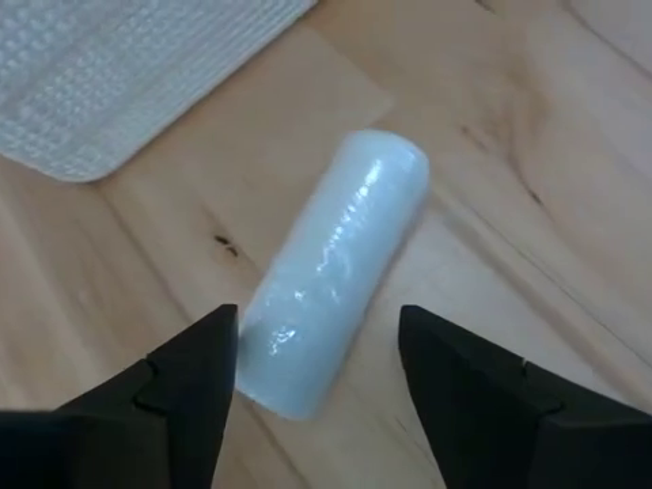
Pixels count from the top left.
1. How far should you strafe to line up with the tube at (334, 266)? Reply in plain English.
Laterally, the tube at (334, 266) lies away from the gripper tips by 0.5 cm to the right.
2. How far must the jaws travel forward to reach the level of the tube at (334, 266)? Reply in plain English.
Projected onto the approach axis, the distance from the fingertips to the tube at (334, 266) comes to 1.4 cm.
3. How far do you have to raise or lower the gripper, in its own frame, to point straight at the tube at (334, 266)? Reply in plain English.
From the hand camera's perspective, the tube at (334, 266) is offset from the gripper centerline by 0.9 cm up.
